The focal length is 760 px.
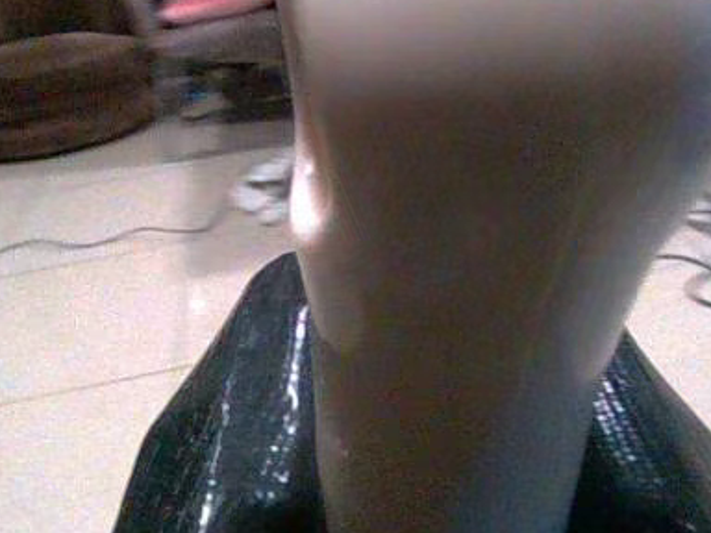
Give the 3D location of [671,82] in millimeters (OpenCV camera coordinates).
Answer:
(22, -13, 52)

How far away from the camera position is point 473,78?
0.049 m

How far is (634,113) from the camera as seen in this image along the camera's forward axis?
0.052m

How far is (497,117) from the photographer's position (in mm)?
50

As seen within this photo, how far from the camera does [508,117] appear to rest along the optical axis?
5.0cm

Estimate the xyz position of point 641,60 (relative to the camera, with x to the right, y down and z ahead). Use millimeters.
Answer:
(19, -14, 50)

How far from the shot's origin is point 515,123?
0.166ft

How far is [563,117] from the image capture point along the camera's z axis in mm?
51

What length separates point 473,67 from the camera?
1.93 inches

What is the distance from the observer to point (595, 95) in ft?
0.165

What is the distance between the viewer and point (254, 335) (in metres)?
0.066

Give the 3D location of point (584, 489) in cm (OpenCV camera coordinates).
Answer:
(1.8, 1.7, 6.1)
